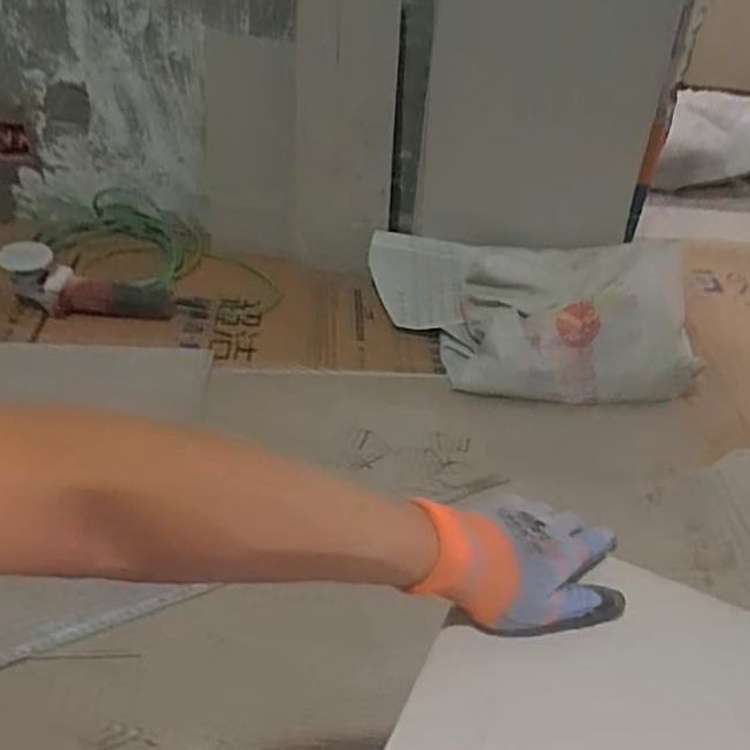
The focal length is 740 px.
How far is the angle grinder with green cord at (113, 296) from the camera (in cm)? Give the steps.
Endpoints: (0, 252), (201, 259)
True span ≈ 36.2 cm
Apparent span = √((201 - 0)² + (259 - 252)²) = 201 px
Distance = focal length · true span / apparent span = 740 · 36.2 / 201 = 133.3 cm
